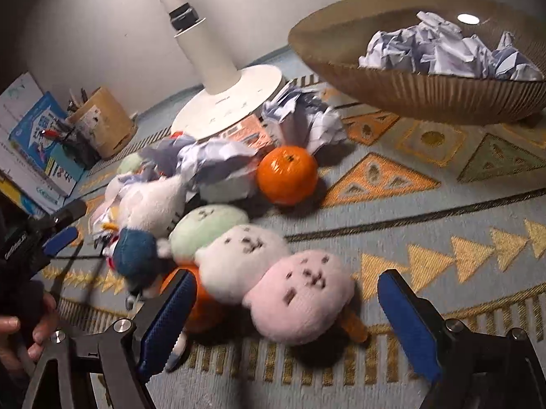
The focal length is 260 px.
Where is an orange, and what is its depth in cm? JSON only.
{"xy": [287, 175], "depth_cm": 15.5}
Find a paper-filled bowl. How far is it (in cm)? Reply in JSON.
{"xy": [330, 39], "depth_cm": 23.6}
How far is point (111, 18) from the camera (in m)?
0.265
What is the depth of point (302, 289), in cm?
10.1
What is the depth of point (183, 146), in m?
0.198
